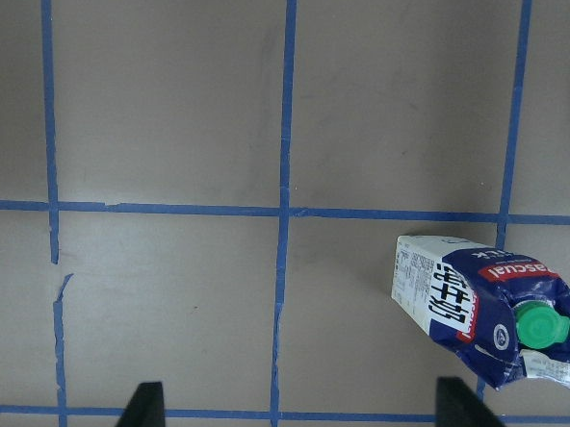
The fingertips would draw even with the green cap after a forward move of 14.0 cm.
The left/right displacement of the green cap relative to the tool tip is 17.8 cm to the right.
